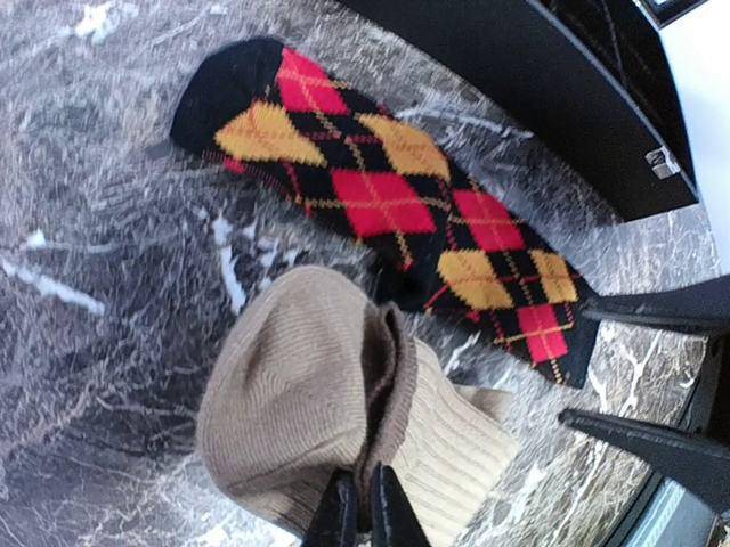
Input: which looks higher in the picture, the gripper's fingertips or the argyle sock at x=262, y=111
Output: The argyle sock at x=262, y=111
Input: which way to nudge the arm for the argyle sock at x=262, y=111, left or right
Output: left
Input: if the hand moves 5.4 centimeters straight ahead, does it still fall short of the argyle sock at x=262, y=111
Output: Yes
